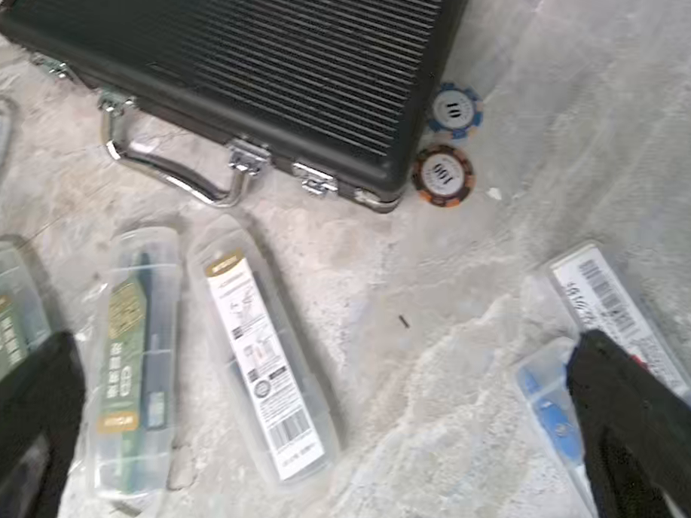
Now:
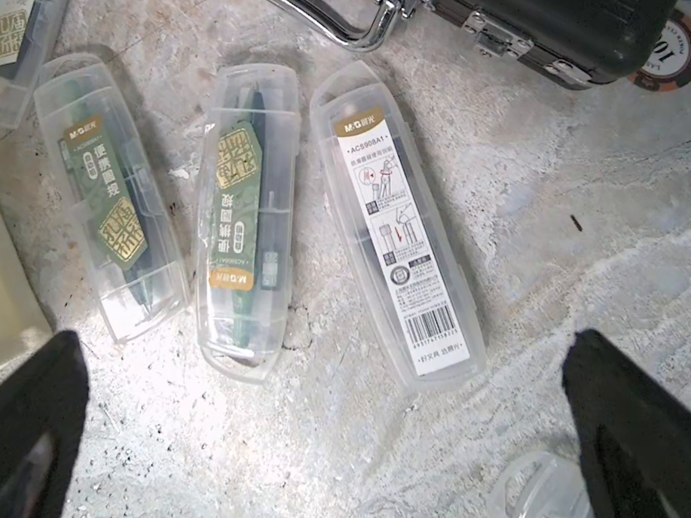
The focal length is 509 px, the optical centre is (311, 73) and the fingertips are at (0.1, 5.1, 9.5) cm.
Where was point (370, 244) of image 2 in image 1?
[236, 365]
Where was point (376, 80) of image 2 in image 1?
[238, 228]
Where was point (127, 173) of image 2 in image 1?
[29, 340]
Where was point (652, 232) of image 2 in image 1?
[460, 318]
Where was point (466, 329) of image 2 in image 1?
[320, 428]
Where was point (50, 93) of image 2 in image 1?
out of view
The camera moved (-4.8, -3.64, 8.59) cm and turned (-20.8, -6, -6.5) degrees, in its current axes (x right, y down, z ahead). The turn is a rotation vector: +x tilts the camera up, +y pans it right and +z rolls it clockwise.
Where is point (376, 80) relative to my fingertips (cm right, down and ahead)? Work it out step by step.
Match in image 1: (238, 228)
Lens distortion: small
Corrected for the turn = (238, 228) rotated by (20.8, 6, 6.5) degrees = (288, 33)
Disparity in x = 288 - 376 = -88 px
Pixels from centre = 288 - 311 = -23 px
Depth = (focal length * move right - pixels from centre * move ahead) / disparity = (509 * (-4.8) - (-23) * 8.59) / (-88) = (-2443.2 - (-197.57)) / (-88) = -2245.63 / (-88) = 25.5 cm
Right of the camera = (x - centre x) * depth / focal length = (376 - 311) * 25.5 / 509 = 3.3 cm
Down from the camera = (y - centre y) * depth / focal length = (80 - 73) * 25.5 / 509 = 0.4 cm
From the fingertips = (right, down, depth) - fingertips = (3.3, 0.4, 25.5) - (0.1, 5.1, 9.5) = (3.2, -4.7, 16.0) cm
Between the fingers? no
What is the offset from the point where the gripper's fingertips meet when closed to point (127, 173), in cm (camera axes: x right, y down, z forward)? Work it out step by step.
Match in image 1: (29, 340)
Lens distortion: small, but non-square pixels can throw off triangulation
Depth by eye: about 26.2 cm
Right of the camera: about -9.5 cm
Down from the camera: about 4.8 cm
From the fingertips = (right, down, depth) - fingertips = (-9.5, 4.8, 26.2) - (0.1, 5.1, 9.5) = (-9.6, -0.3, 16.7) cm
Between the fingers? no
